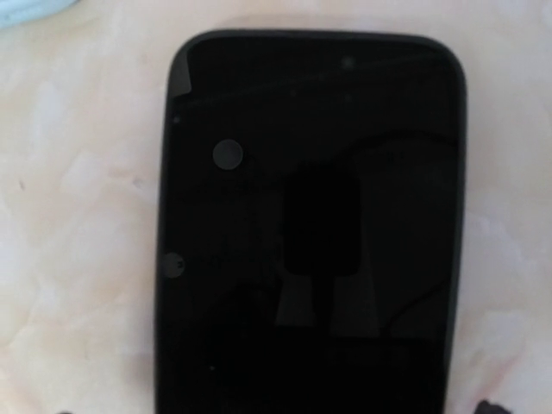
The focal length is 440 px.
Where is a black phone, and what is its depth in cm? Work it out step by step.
Location: (311, 207)
Opposite edges: (159, 219), (460, 230)
Span in pixels = √((460 - 159)² + (230 - 219)²) = 301 px
Actual span ≈ 7.2 cm
Distance from the camera = focal length · actual span / span in pixels = 440 · 7.2 / 301 = 10.5 cm
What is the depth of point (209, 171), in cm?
10.4
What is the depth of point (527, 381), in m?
0.102
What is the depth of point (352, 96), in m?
0.100
